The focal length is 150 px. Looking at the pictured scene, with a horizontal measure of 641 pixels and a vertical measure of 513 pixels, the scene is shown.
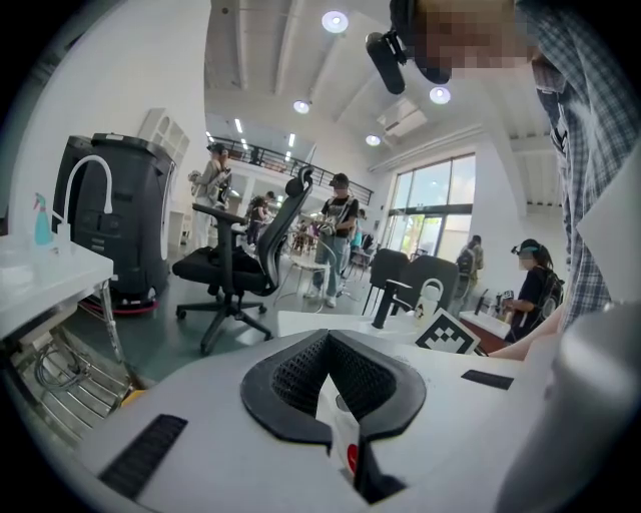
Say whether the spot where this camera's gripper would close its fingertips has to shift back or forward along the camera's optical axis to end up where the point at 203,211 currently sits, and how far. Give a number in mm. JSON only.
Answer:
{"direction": "forward", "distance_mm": 372}

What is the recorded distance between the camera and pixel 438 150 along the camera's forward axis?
10.807ft

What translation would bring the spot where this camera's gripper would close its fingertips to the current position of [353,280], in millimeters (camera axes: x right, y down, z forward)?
(605, 475, 3067)

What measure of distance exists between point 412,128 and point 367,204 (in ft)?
9.747

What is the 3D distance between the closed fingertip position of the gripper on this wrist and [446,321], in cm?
14.7

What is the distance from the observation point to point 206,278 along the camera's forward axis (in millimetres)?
591

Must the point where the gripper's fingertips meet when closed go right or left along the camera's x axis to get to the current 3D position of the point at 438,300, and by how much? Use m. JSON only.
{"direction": "right", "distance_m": 0.482}

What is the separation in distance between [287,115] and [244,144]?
176.5 centimetres

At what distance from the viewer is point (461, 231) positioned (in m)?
3.094

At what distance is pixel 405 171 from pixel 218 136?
22.245 feet

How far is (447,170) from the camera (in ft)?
11.244

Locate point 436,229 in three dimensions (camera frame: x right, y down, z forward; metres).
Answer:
(3.185, -0.723, 3.736)

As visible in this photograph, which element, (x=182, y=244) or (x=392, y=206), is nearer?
(x=182, y=244)

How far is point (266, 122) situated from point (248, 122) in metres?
0.635

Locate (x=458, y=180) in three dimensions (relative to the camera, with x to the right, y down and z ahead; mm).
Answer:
(3697, -2060, 3137)

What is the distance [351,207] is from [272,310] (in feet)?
4.236

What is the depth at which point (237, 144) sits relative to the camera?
13.804ft

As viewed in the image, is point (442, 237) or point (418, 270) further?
point (442, 237)

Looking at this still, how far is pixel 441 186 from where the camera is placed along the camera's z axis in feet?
11.787

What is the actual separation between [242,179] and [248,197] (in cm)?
71.1

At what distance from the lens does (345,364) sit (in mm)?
81

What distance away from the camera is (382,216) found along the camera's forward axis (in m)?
4.911

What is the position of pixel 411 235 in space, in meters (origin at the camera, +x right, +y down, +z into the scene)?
(2.722, -0.607, 4.375)

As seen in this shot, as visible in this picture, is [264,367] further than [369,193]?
No

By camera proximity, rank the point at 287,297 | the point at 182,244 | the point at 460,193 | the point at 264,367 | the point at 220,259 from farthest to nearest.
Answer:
the point at 460,193
the point at 182,244
the point at 287,297
the point at 220,259
the point at 264,367

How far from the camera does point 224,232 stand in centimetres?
55.7

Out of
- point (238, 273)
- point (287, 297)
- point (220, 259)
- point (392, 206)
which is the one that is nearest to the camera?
point (220, 259)
